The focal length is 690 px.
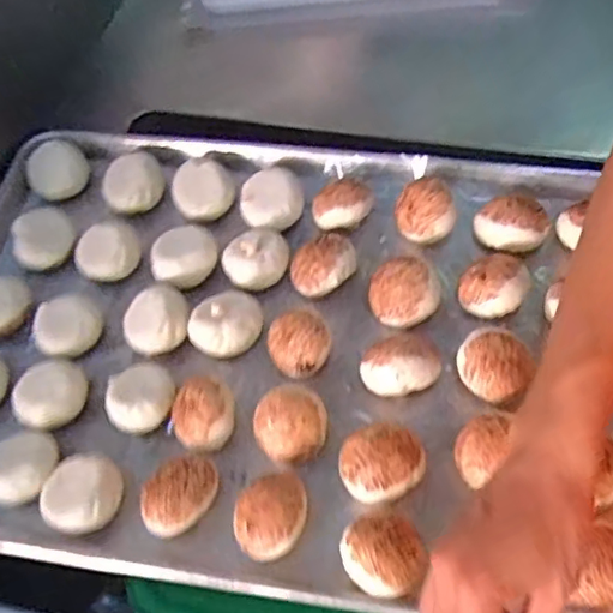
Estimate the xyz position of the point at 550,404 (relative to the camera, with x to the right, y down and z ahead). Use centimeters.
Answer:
(12.9, 5.2, 34.8)

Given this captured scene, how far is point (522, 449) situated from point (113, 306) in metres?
0.400

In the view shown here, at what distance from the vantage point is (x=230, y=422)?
529 millimetres

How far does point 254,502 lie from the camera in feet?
1.538

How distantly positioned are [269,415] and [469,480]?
0.514ft

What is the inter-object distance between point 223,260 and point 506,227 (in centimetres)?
24.7

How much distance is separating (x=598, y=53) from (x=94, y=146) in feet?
1.943

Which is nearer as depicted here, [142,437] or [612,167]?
[612,167]

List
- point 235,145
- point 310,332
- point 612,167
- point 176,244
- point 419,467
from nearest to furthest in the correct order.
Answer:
1. point 612,167
2. point 419,467
3. point 310,332
4. point 176,244
5. point 235,145

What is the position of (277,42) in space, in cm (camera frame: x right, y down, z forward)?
(-2.8, -30.0, 85.9)

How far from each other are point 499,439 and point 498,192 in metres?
0.269

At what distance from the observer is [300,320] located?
550 mm

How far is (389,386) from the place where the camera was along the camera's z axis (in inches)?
20.46

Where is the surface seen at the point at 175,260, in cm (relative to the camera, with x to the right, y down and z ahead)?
(-11.0, -3.5, 62.0)

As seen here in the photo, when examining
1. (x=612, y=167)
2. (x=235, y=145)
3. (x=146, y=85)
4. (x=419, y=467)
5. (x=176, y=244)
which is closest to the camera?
(x=612, y=167)

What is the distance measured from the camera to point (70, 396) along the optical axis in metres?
0.569

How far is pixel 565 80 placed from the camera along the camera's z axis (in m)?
0.855

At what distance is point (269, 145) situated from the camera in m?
0.699

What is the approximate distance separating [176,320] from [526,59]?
55.4 centimetres

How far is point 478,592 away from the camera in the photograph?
1.027 ft

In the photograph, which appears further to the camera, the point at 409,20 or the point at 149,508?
the point at 409,20

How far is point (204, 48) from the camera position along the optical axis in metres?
0.837

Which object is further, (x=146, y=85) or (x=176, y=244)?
(x=146, y=85)
